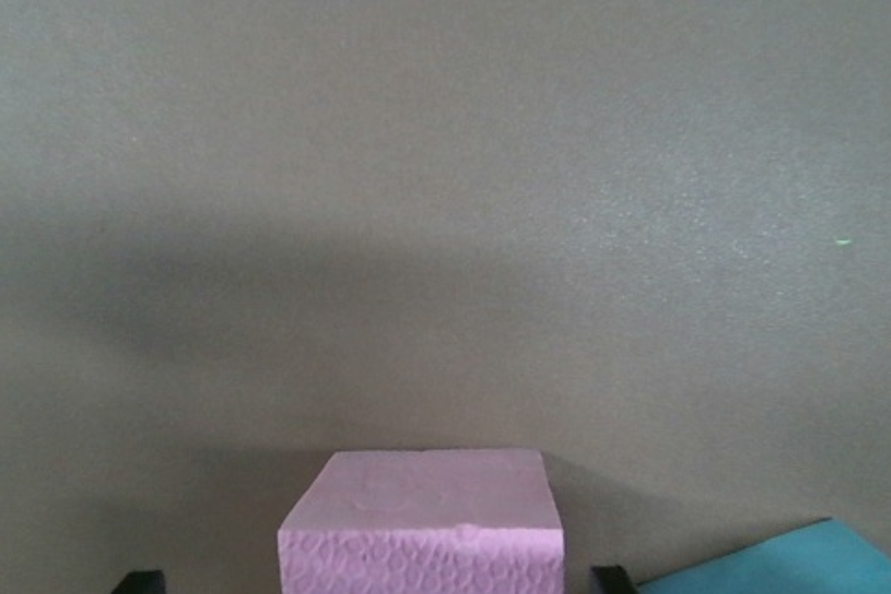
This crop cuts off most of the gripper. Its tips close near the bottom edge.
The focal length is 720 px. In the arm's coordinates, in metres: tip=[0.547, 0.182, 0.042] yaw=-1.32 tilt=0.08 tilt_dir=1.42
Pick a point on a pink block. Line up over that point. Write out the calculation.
Pink block: pixel (419, 559)
Spot straight below the gripper: (379, 578)
Offset right in the image ~ 0.012 m
Offset up in the image ~ 0.014 m
Image right, in the arm's axes = (cos(yaw), sin(yaw)) = (cos(-1.32), sin(-1.32)) = (0.248, -0.969)
Image up, in the arm's axes = (-sin(yaw), cos(yaw)) = (0.969, 0.248)
Move = offset right * image right + offset up * image up = 0.012 * (0.248, -0.969) + 0.014 * (0.969, 0.248) = (0.017, -0.008) m
New position = tip + move = (0.547, 0.182) + (0.017, -0.008) = (0.564, 0.174) m
Distance to move = sqrt(0.017**2 + (-0.008)**2) = 0.019 m
Lined up before moving (within 0.02 m)? 0.019 < 0.02, so yes
